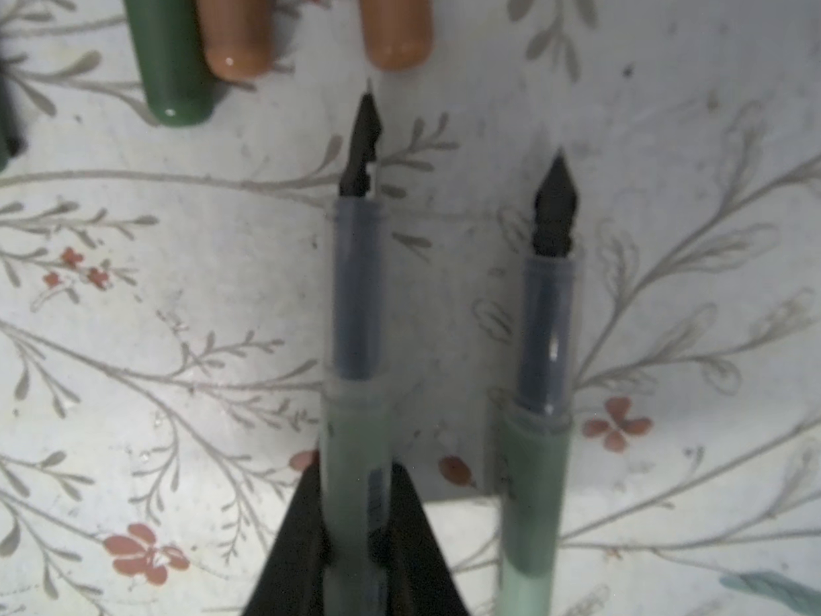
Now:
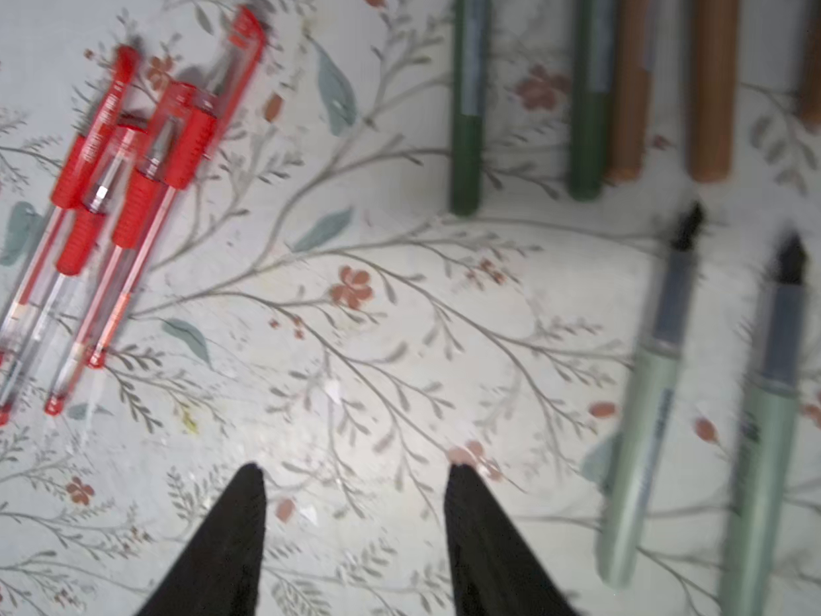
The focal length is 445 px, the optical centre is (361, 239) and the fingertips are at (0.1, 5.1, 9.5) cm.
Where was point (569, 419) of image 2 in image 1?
[263, 479]
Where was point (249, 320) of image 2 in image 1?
out of view
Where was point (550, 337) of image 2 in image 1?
[206, 365]
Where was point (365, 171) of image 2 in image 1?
out of view
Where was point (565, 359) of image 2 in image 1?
[239, 396]
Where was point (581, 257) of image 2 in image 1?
[223, 228]
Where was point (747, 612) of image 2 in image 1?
out of view
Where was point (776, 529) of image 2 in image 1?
[550, 587]
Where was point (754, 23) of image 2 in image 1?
out of view
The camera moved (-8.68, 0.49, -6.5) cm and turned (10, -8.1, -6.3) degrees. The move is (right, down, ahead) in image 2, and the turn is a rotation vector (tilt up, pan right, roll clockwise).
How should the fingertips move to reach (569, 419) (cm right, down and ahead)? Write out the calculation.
Same point in image 1: (263, 479)
Lens distortion: small
With the camera's turn undone = (263, 479) rotated by (-10, 8.1, 6.3) degrees = (288, 572)
Disparity in x = 288 - 569 = -281 px
Pixels from centre = 288 - 361 = -73 px
Depth = (focal length * move right - pixels from centre * move ahead) / disparity = (445 * (-8.68) - (-73) * (-6.5)) / (-281) = (-3862.6 - 474.5) / (-281) = -4337.1 / (-281) = 15.4 cm
Right of the camera ~ 7.2 cm
Down from the camera ~ 5.8 cm
From the fingertips = (right, down, depth) - fingertips = (7.2, 5.8, 15.4) - (0.1, 5.1, 9.5) = (7.1, 0.7, 5.9) cm
Is that point where the fingertips would close? no
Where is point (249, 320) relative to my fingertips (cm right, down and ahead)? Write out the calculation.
Same point in image 1: out of view, so can't triangulate
Estimated depth ~ 17.7 cm
Right of the camera ~ -4.5 cm
Down from the camera ~ 3.0 cm
From the fingertips = (right, down, depth) - fingertips = (-4.5, 3.0, 17.7) - (0.1, 5.1, 9.5) = (-4.6, -2.1, 8.2) cm
Is that point where the fingertips would close? no
